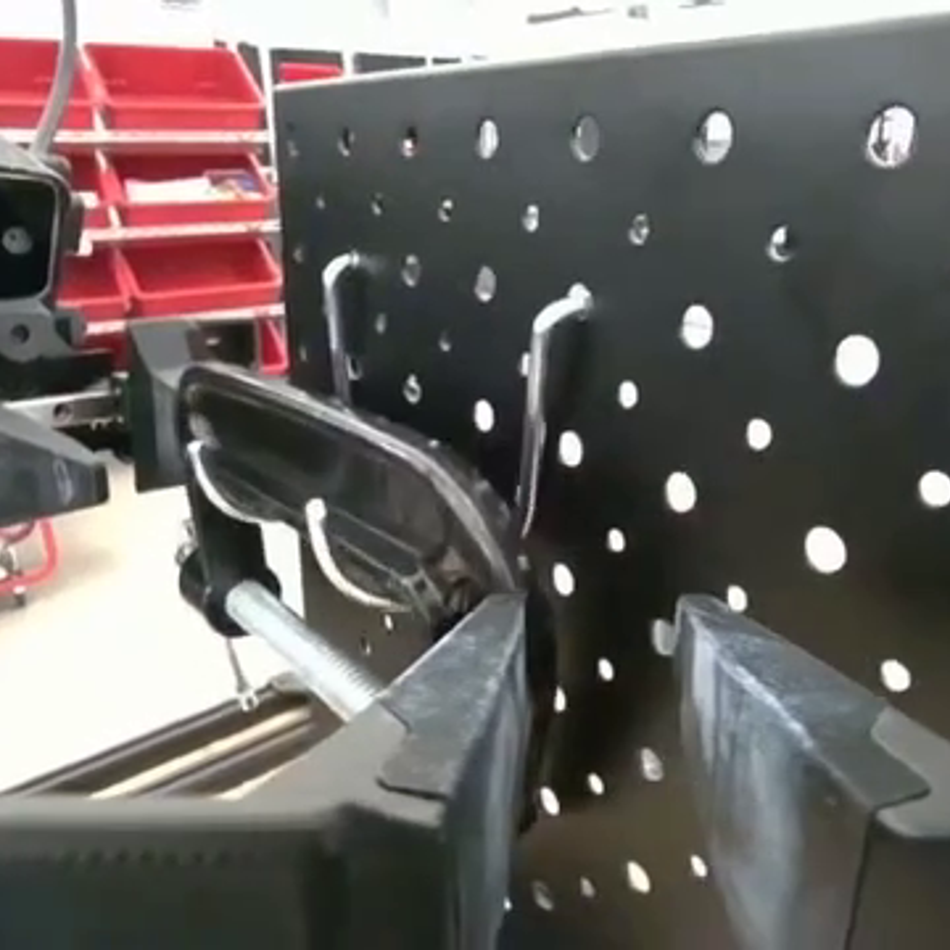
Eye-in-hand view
Q: what's the forward distance to the hook at column 573, row 304 from the fingertips along the gripper's axis
A rough figure will do.
A: About 42 mm, forward only.
Q: In this wrist-cam shot, should you move up or down to point straight at the hook at column 573, row 304?
A: It's up.
Q: What's the left-right separation from the fingertips to the hook at column 573, row 304? A rough figure will do.
A: It comes to 2 mm to the left.
